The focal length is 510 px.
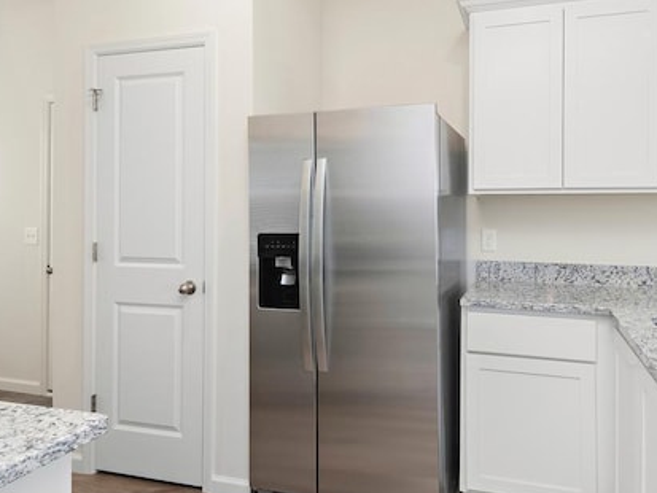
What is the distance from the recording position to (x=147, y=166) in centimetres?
266

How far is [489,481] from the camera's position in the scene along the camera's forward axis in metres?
2.16

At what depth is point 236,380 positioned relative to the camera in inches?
97.4

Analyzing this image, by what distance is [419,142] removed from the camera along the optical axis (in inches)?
80.3

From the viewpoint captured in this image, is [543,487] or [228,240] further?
[228,240]

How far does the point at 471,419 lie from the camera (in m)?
2.19

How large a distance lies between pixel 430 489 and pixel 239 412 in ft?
3.08

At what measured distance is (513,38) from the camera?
7.57 feet

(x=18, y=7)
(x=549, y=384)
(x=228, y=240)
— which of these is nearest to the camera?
(x=549, y=384)

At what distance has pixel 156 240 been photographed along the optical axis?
2.65 metres

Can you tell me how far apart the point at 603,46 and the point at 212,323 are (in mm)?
2216

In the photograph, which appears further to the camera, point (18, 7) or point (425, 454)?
point (18, 7)

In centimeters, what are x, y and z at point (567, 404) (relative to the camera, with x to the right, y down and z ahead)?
(99, 66, 202)

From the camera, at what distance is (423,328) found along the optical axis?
2060 millimetres

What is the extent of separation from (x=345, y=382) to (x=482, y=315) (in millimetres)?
652

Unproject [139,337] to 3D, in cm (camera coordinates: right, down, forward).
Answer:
(-91, 45, 268)

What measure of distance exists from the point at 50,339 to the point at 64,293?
1299 millimetres

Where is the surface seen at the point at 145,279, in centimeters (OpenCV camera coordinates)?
(-88, 16, 267)

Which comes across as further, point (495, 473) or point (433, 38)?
point (433, 38)

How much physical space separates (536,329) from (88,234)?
88.1 inches

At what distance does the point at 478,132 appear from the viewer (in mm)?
2381

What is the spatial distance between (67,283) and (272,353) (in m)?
1.24

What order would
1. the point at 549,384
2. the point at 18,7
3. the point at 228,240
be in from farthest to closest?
the point at 18,7 → the point at 228,240 → the point at 549,384
